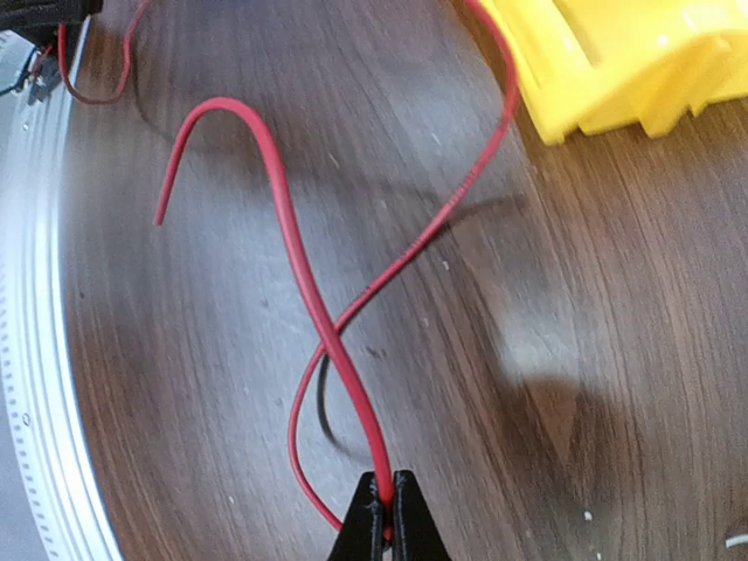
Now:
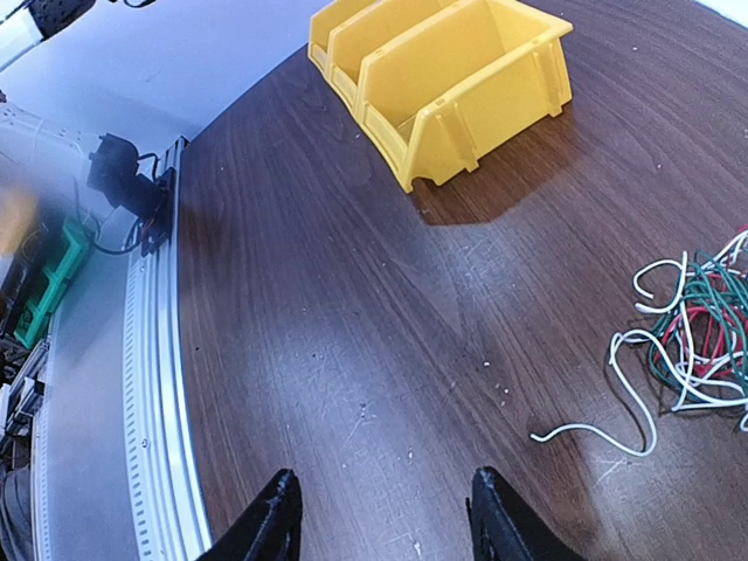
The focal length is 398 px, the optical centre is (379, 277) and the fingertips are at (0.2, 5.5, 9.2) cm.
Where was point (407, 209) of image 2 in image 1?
[511, 155]
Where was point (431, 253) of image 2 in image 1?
[549, 274]
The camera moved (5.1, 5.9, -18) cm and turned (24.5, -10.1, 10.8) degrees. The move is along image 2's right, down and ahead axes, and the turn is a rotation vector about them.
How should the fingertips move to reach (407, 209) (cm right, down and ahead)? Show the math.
Same point in image 1: (511, 155)
Lens distortion: small
With the camera's turn undone = (511, 155) rotated by (-24.5, 10.1, -10.8) degrees = (575, 296)
Disparity in x = 575 - 407 = 168 px
Pixels from centre = 575 - 379 = 196 px
Depth = (focal length × move right - pixels from centre × move ahead) / disparity = (398 × 5.1 - 196 × (-18)) / 168 = (2029.8 - (-3528)) / 168 = 5557.8 / 168 = 33.1 cm
Right of the camera = (x - centre x) × depth / focal length = (407 - 379) × 33.1 / 398 = 2.3 cm
Down from the camera = (y - centre y) × depth / focal length = (209 - 277) × 33.1 / 398 = -5.7 cm
Offset = (right, down, depth) - fingertips = (2.3, -5.7, 33.1) - (0.2, 5.5, 9.2) = (2.1, -11.2, 23.9) cm
Would the fingertips close on that exact spot? no
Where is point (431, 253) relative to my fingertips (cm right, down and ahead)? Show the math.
Same point in image 1: (549, 274)
Lens distortion: small
With the camera's turn undone = (549, 274) rotated by (-24.5, 10.1, -10.8) degrees = (672, 416)
Disparity in x = 672 - 431 = 241 px
Pixels from centre = 672 - 379 = 293 px
Depth = (focal length × move right - pixels from centre × move ahead) / disparity = (398 × 5.1 - 293 × (-18)) / 241 = (2029.8 - (-5274)) / 241 = 7303.8 / 241 = 30.3 cm
Right of the camera = (x - centre x) × depth / focal length = (431 - 379) × 30.3 / 398 = 4.0 cm
Down from the camera = (y - centre y) × depth / focal length = (253 - 277) × 30.3 / 398 = -1.8 cm
Offset = (right, down, depth) - fingertips = (4.0, -1.8, 30.3) - (0.2, 5.5, 9.2) = (3.8, -7.3, 21.1) cm
Would the fingertips close on that exact spot? no
